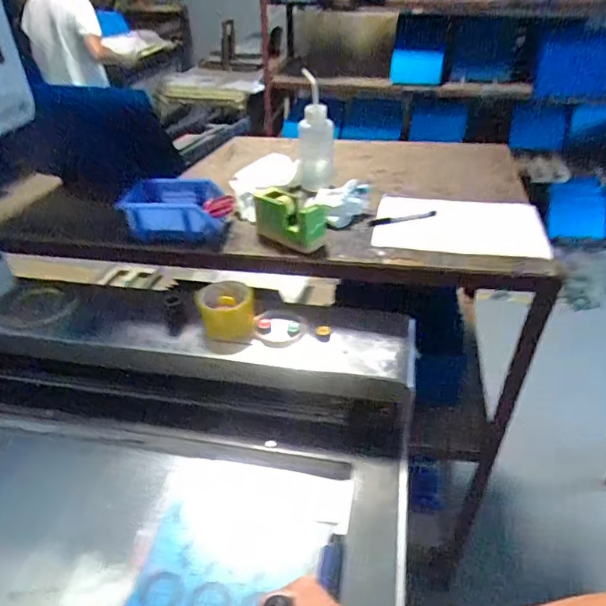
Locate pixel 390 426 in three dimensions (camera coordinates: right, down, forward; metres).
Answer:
(0.144, 0.203, 0.811)

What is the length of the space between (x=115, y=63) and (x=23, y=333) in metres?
2.079

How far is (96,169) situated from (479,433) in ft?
3.253

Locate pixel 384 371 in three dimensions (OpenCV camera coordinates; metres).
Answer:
(0.126, 0.105, 0.760)

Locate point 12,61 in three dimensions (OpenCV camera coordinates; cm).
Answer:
(-41.5, -34.6, 70.6)

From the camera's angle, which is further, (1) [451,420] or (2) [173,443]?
(1) [451,420]

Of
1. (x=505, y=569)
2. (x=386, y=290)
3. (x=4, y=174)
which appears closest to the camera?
(x=386, y=290)

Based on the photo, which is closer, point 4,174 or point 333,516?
point 333,516

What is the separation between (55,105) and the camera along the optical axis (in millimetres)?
945

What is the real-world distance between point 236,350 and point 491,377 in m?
0.533

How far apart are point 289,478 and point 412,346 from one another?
0.941 feet

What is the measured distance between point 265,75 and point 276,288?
164.4cm

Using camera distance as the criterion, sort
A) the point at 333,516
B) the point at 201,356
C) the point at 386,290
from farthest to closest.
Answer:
the point at 386,290 > the point at 201,356 > the point at 333,516

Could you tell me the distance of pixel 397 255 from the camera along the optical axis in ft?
2.758

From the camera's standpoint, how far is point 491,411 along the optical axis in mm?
1044

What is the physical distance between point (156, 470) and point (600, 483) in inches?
63.53

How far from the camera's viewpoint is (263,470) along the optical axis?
76.9cm

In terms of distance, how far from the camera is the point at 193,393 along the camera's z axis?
85.3 centimetres

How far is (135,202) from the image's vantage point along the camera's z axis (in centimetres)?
84.8

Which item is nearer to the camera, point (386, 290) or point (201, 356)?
point (201, 356)

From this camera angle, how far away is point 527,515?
1736 millimetres

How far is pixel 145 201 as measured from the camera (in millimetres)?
848

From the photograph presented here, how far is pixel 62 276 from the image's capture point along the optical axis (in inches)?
64.47
